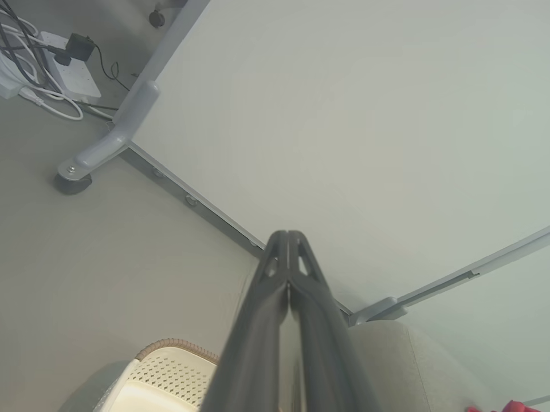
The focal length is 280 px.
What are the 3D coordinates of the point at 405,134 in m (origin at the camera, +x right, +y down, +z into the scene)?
(0.298, -0.164, 0.621)

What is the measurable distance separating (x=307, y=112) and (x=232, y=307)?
0.524 metres

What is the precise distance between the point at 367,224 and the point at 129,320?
2.022 feet

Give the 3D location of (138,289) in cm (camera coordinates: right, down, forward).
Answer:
(-28.7, 17.7, 59.6)

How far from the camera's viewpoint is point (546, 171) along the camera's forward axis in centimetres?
60.9

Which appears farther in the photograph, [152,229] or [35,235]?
[152,229]

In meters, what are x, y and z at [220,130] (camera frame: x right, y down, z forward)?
(-0.127, -0.177, 0.674)

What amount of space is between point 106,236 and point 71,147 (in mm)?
248

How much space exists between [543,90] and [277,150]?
1.886ft

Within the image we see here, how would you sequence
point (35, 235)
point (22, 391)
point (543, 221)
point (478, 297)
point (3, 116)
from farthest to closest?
point (478, 297) > point (543, 221) > point (3, 116) > point (35, 235) > point (22, 391)

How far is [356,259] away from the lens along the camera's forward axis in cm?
85.7

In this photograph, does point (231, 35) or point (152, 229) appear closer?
point (231, 35)

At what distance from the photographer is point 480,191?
26.52 inches

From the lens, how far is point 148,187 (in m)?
0.776

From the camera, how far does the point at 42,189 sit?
1.895ft

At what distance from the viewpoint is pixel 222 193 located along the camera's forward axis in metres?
0.775

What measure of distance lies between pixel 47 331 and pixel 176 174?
437mm

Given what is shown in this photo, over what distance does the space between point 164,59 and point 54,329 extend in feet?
1.794

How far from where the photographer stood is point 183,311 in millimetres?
634

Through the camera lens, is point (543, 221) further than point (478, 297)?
No

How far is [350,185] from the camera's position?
0.711m

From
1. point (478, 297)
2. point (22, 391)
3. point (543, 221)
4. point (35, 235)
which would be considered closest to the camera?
point (22, 391)

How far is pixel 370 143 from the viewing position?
2.118 feet
